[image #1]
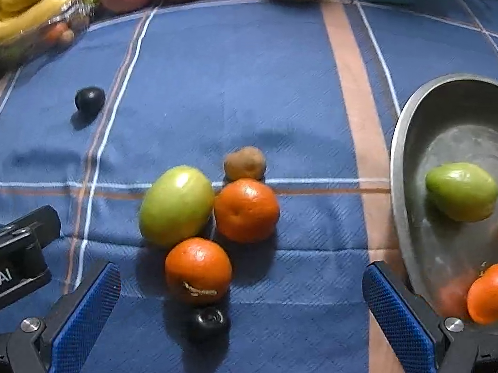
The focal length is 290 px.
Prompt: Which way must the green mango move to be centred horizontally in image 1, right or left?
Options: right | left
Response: left

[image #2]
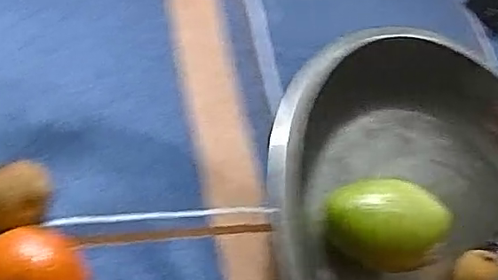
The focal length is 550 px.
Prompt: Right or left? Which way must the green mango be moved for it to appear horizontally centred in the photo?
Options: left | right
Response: left

